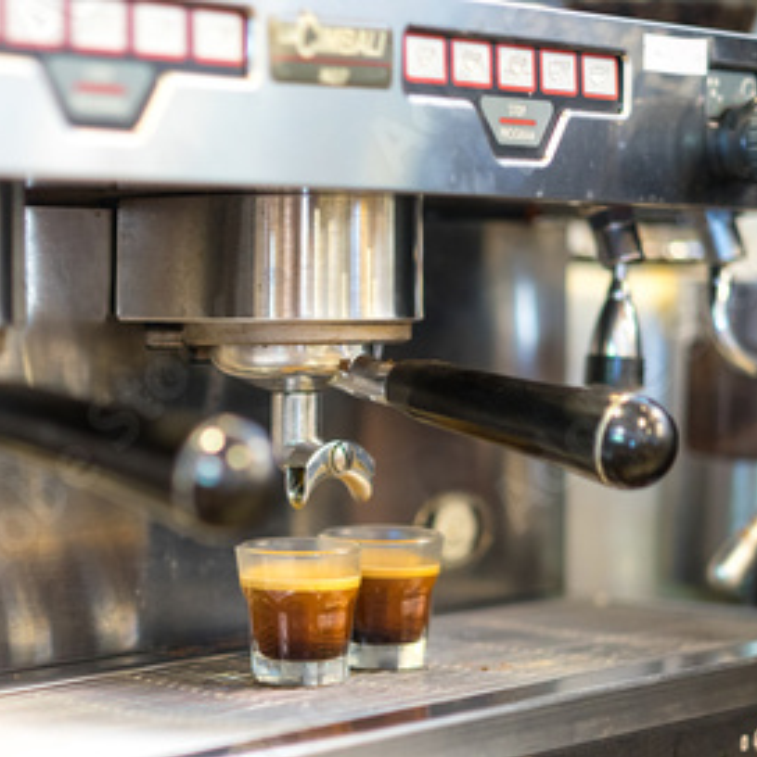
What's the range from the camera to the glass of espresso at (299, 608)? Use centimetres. 116 cm
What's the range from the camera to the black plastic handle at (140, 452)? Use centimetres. 93 cm
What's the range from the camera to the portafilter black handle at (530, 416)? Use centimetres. 107 cm
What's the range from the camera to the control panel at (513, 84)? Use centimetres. 110 cm
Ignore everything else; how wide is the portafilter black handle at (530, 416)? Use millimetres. 29 mm
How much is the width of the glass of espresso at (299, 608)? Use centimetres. 5 cm
